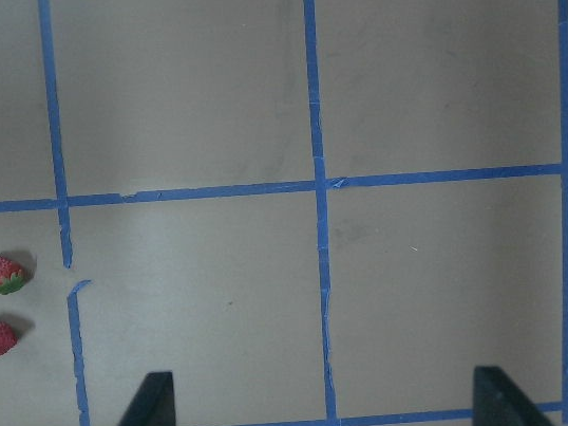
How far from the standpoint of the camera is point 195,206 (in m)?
0.464

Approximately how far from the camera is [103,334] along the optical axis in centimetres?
47.5

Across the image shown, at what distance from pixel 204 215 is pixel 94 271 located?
0.387ft

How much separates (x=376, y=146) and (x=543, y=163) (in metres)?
0.161

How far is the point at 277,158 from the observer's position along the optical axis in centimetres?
46.0

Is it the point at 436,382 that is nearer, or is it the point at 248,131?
the point at 248,131

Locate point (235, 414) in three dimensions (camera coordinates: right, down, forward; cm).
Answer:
(-4.7, 19.9, 48.8)

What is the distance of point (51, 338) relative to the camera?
475 mm

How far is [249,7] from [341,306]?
293 millimetres

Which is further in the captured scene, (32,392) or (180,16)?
(32,392)

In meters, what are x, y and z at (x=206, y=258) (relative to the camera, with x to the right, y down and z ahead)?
(-0.074, 0.043, 0.470)

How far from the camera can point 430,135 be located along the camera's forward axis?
461mm

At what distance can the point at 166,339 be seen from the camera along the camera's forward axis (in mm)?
478

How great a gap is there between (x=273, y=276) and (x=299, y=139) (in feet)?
0.437

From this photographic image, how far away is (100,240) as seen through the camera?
1.527 ft

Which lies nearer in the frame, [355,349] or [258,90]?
[258,90]

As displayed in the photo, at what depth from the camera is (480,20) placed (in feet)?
1.475

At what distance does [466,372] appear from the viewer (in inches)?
19.22

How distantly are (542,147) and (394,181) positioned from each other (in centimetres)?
14.4

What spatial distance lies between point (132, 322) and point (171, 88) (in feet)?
0.743

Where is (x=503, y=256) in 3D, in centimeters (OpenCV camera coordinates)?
(21.2, 4.2, 47.6)
